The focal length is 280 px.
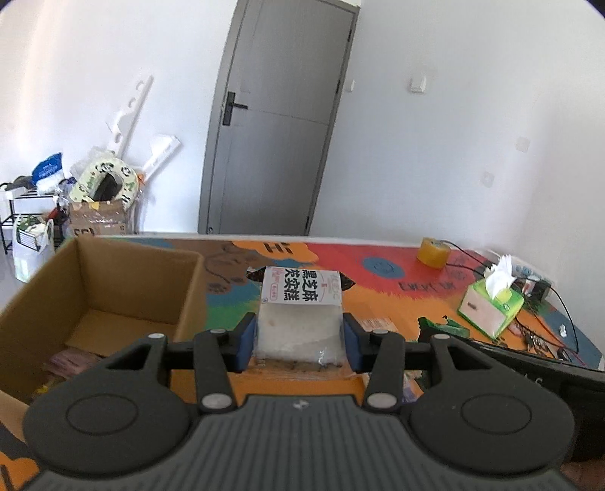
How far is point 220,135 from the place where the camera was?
1704 millimetres

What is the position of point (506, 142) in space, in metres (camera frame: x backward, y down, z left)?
(-0.754, -0.396, -0.738)

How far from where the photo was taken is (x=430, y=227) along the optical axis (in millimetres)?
1137

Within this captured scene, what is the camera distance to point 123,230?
1455 millimetres

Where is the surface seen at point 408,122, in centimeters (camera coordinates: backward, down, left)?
(-123.1, -64.9, -53.9)

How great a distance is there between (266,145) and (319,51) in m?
0.805

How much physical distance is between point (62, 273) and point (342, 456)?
306mm

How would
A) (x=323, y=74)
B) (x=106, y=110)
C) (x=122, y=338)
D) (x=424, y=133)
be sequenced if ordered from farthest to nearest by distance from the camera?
(x=323, y=74)
(x=106, y=110)
(x=424, y=133)
(x=122, y=338)

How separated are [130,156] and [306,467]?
196.1 cm

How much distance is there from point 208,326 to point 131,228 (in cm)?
161.2

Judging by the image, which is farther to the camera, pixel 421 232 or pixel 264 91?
pixel 264 91

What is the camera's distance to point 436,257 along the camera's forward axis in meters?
0.628

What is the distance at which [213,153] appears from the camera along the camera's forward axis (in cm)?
173.9

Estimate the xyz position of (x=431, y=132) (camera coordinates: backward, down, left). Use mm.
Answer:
(-1094, -542, -592)

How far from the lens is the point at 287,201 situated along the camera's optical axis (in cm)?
211.5

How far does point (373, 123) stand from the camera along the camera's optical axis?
4.918 feet

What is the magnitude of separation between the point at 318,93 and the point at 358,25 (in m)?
0.661

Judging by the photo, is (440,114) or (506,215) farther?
(440,114)

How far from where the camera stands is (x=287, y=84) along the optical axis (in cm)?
168.6

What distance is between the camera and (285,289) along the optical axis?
15.1cm

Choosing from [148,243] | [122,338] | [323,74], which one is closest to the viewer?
[122,338]

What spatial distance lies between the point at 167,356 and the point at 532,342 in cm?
61.4
